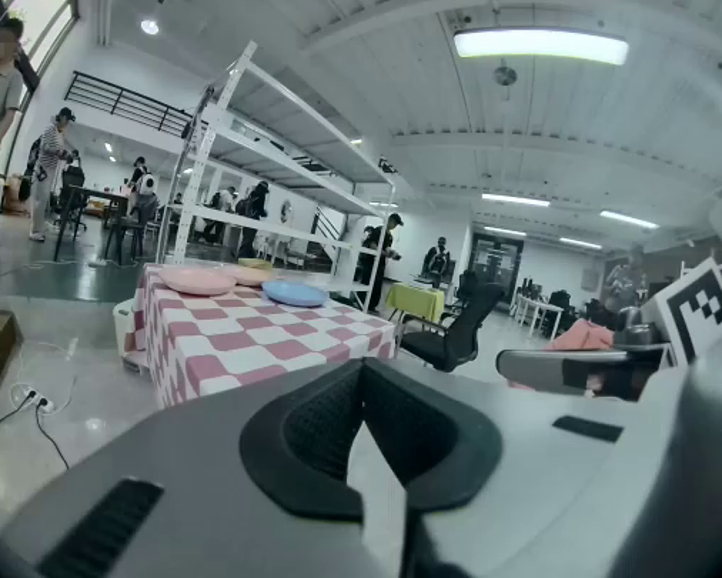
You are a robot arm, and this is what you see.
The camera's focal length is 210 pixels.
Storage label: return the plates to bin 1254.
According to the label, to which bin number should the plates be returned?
The plates should be returned to bin 1254.
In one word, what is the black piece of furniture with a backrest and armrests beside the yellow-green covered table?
Chair
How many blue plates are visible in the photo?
There is one blue plate.
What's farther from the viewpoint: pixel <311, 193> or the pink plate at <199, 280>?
Pixel <311, 193>
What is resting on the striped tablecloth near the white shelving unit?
The tablecloth is checkered, and plates rest on it.
